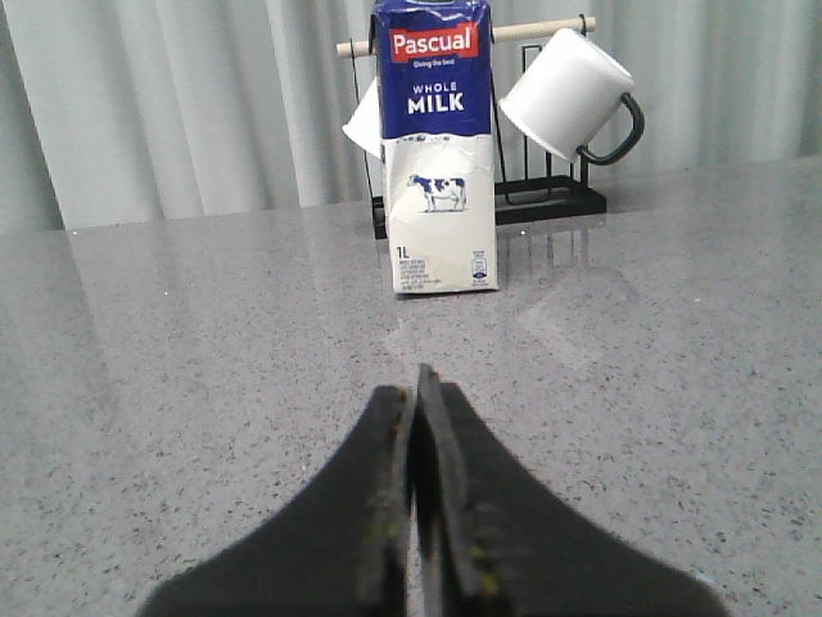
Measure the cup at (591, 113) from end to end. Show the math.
Actual size ≈ 11.3 cm
Edge pixels: (531, 65), (632, 146)
Size in the image = √((632 - 531)² + (146 - 65)²) = 129 px
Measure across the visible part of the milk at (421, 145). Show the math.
Actual size ≈ 7.1 cm
Edge pixels: (382, 147), (493, 144)
Size in the image = √((493 - 382)² + (147 - 144)²) = 111 px
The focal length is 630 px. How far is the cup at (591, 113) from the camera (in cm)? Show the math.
Distance from the camera = focal length · actual size / size in the image = 630 · 11.3 / 129 = 55.2 cm
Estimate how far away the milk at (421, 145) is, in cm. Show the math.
Distance from the camera = focal length · actual size / size in the image = 630 · 7.1 / 111 = 40.3 cm
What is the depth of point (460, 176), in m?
0.410
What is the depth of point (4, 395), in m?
0.366
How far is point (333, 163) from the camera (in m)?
0.761
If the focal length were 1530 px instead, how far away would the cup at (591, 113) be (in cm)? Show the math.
Distance from the camera = focal length · actual size / size in the image = 1530 · 11.3 / 129 = 134.0 cm
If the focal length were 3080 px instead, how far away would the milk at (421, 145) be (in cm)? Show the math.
Distance from the camera = focal length · actual size / size in the image = 3080 · 7.1 / 111 = 197.0 cm
